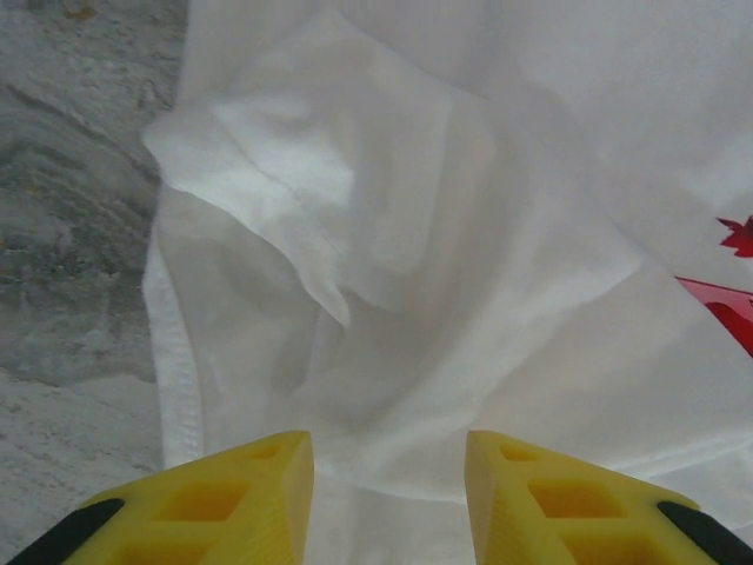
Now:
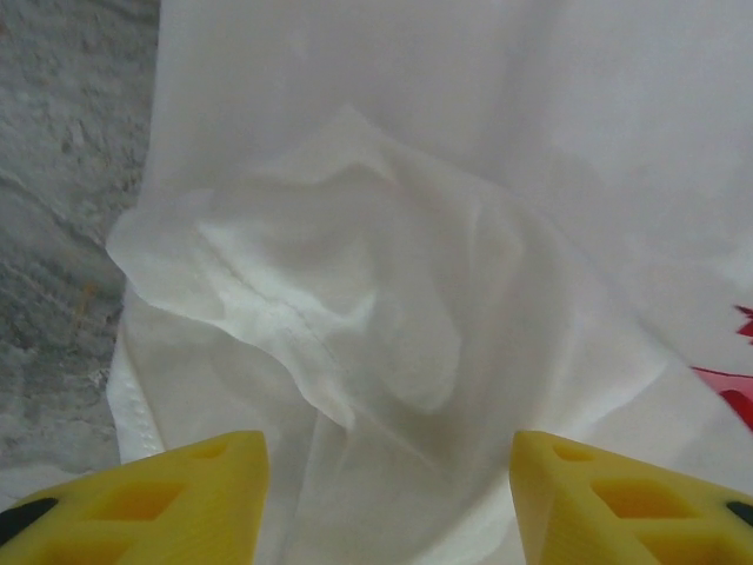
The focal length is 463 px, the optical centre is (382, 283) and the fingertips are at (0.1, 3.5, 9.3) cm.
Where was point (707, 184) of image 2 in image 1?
[684, 100]
